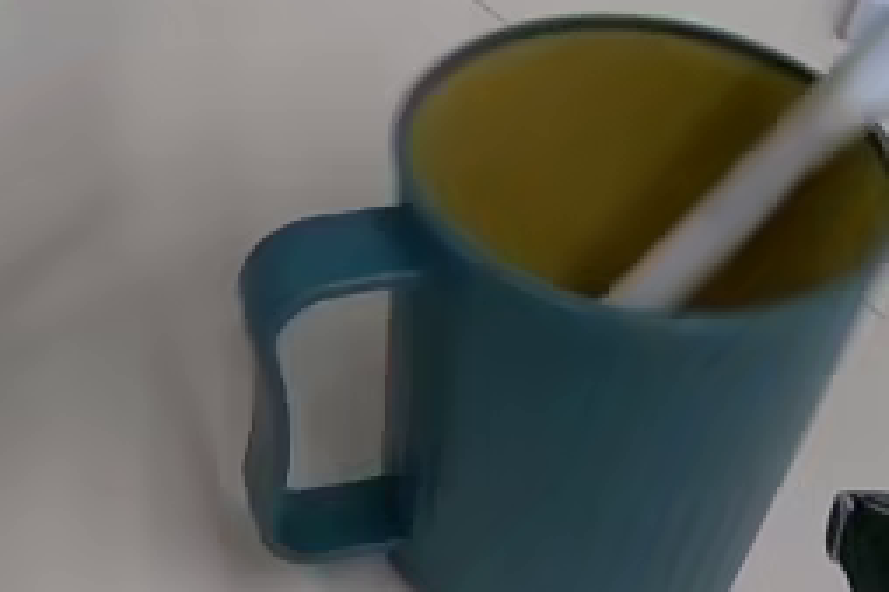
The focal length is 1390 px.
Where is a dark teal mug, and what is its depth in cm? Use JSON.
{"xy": [589, 457], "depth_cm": 21.4}
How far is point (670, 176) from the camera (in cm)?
24.5
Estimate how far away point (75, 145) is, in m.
0.356
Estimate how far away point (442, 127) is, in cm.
22.8
